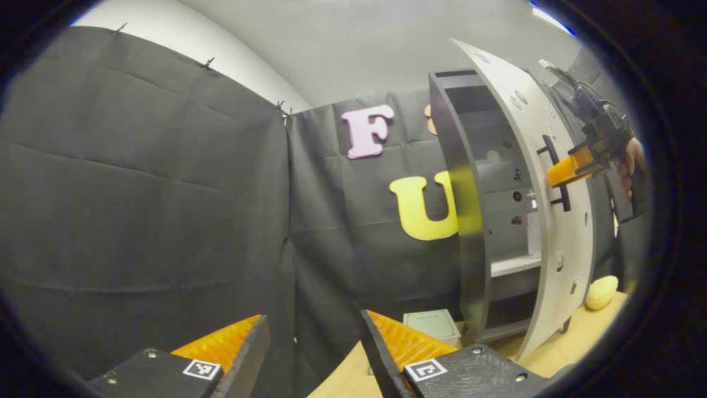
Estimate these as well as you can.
**Question:** please estimate depth for the surface at (361, 149)
Report lengths in m. A rough figure will do.
**Answer:** Its depth is about 1.3 m.

**Question:** So how far away from us is the surface at (300, 125) in this picture in m? A rough figure will do.
**Answer:** It's roughly 1.4 m from the lens.

**Question:** How far back from the lens is the surface at (221, 286) in m? A rough figure will do.
**Answer:** About 0.8 m from the camera.

**Question:** How far off is the surface at (347, 165) from whoever took this picture in m? A rough figure will do.
**Answer:** About 1.3 m from the camera.

**Question:** Distance from the surface at (319, 258) to the surface at (347, 165) in m? A rough figure will do.
**Answer:** About 0.6 m, straight-line.

